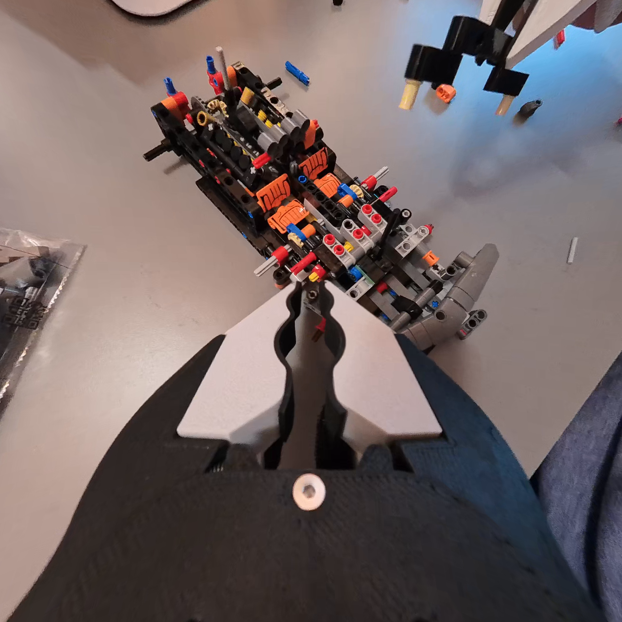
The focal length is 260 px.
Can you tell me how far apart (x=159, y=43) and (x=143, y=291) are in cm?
21.0

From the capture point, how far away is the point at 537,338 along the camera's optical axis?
0.19 metres

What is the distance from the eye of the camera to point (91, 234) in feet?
0.57

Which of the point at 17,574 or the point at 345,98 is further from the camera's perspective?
the point at 345,98

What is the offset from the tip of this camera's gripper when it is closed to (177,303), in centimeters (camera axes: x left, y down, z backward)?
(8.7, 1.0, -1.8)

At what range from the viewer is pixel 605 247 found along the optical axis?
21.2cm

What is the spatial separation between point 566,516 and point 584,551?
19mm

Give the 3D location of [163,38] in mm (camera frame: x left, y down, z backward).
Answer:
(121, -223, -214)

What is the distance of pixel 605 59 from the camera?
0.856ft

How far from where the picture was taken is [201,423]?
0.07m

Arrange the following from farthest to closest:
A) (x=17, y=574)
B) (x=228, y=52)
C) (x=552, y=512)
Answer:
(x=228, y=52) > (x=552, y=512) > (x=17, y=574)

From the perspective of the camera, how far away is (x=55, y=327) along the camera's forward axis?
0.523 ft

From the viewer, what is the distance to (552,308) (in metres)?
0.20

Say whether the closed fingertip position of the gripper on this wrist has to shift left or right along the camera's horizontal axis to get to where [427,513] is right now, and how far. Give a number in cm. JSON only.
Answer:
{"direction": "right", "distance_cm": 2.1}

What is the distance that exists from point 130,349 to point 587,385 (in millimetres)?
309

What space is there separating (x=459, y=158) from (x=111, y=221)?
0.27m

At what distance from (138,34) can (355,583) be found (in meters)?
0.35

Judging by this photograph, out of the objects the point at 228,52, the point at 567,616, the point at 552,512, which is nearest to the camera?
the point at 567,616

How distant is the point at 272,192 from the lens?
159 mm

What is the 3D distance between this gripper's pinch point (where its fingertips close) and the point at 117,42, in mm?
259

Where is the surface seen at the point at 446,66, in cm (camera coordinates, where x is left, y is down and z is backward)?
(-4.6, -8.3, -8.8)

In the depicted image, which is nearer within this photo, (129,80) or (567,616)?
(567,616)

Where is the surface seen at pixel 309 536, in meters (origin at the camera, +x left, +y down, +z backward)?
(0.000, 0.038, -0.044)

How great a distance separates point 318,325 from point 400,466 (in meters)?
0.11

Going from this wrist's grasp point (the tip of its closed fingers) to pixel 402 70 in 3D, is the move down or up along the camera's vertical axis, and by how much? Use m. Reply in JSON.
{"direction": "up", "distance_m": 0.199}

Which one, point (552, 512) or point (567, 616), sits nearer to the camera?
point (567, 616)

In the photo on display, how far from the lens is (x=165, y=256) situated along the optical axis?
0.18 metres
